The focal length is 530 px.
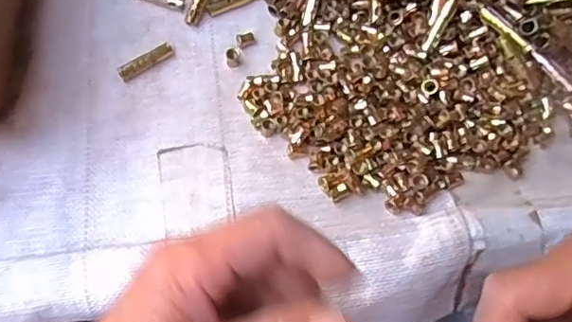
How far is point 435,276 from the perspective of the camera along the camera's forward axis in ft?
1.042

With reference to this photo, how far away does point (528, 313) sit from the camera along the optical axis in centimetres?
23.5

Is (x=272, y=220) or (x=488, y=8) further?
(x=488, y=8)

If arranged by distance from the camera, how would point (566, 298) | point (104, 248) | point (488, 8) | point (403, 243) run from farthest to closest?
point (488, 8)
point (403, 243)
point (104, 248)
point (566, 298)

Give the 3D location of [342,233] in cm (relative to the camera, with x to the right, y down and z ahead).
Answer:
(3.2, 4.3, 32.4)

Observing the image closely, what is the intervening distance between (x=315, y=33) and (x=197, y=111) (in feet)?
0.314

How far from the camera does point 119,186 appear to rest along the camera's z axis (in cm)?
31.1

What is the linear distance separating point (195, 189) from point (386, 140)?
0.119 metres

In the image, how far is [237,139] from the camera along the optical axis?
13.16 inches

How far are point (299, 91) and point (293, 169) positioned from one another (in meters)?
0.052

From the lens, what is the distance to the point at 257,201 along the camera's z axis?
0.319m

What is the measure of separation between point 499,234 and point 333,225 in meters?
0.090

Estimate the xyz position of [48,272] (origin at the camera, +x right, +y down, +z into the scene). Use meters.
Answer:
(-0.133, 0.063, 0.281)

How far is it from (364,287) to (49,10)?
280 millimetres

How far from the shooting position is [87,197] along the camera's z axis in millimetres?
304

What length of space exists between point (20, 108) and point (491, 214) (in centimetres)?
29.5

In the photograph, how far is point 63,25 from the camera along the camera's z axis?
35.0 cm

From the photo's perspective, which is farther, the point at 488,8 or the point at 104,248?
the point at 488,8

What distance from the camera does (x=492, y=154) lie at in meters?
0.340

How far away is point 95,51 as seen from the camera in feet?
1.135

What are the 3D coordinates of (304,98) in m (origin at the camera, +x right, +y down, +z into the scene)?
(0.010, -0.039, 0.333)

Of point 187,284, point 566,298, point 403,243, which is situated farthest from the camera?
point 403,243

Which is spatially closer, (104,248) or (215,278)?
(215,278)
